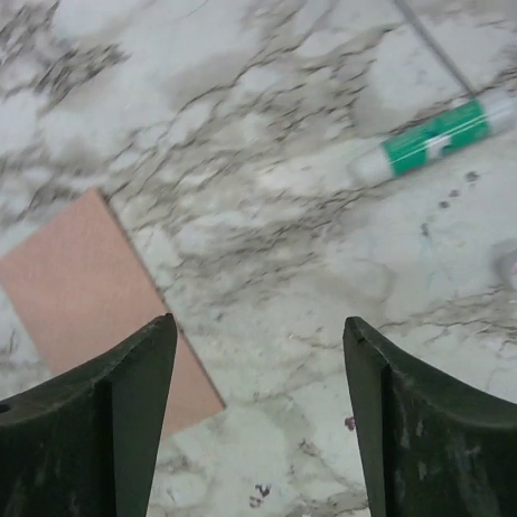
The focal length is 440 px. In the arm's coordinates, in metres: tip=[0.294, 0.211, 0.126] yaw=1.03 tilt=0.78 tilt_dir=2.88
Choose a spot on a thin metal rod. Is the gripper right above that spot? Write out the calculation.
Thin metal rod: at (438, 49)
Going straight down, the gripper lands at: (318, 281)
Error right in the image ~ 0.063 m
Error up in the image ~ 0.120 m
Image right, in the arm's axes = (cos(yaw), sin(yaw)) = (cos(1.03), sin(1.03)) = (0.515, 0.857)
Image up, in the arm's axes = (-sin(yaw), cos(yaw)) = (-0.857, 0.515)
Move = error right * image right + error up * image up = 0.063 * (0.515, 0.857) + 0.120 * (-0.857, 0.515) = (-0.070, 0.116) m
New position = tip + move = (0.294, 0.211) + (-0.070, 0.116) = (0.224, 0.327) m
Length of the move = sqrt((-0.070)**2 + 0.116**2) = 0.135 m
Lined up (within 0.02 m)? 0.135 >= 0.02, so no
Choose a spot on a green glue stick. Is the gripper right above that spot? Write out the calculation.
Green glue stick: at (488, 114)
Going straight down, the gripper lands at: (318, 281)
Error right in the image ~ 0.085 m
Error up in the image ~ 0.082 m
Image right, in the arm's axes = (cos(yaw), sin(yaw)) = (cos(1.03), sin(1.03)) = (0.515, 0.857)
Image up, in the arm's axes = (-sin(yaw), cos(yaw)) = (-0.857, 0.515)
Move = error right * image right + error up * image up = 0.085 * (0.515, 0.857) + 0.082 * (-0.857, 0.515) = (-0.026, 0.115) m
New position = tip + move = (0.294, 0.211) + (-0.026, 0.115) = (0.268, 0.326) m
Length of the move = sqrt((-0.026)**2 + 0.115**2) = 0.118 m
Lined up (within 0.02 m)? 0.118 >= 0.02, so no
